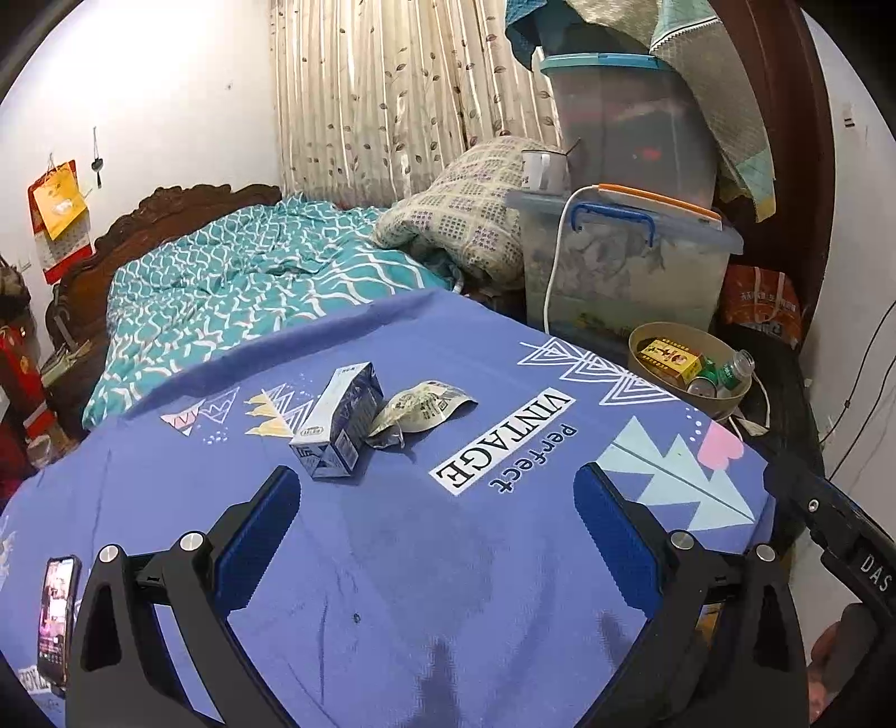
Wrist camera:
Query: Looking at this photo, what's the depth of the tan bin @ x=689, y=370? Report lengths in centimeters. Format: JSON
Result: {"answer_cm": 38.8}
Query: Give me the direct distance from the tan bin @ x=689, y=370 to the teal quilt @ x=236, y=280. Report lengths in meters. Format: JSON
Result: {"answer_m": 1.294}
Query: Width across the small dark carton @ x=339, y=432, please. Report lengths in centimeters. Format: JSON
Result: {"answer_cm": 5.6}
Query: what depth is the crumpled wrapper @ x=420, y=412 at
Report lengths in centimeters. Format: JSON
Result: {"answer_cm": 33.6}
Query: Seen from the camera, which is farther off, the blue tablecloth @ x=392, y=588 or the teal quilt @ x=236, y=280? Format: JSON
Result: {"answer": "teal quilt"}
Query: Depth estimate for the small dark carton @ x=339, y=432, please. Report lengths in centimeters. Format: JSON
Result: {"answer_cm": 27.8}
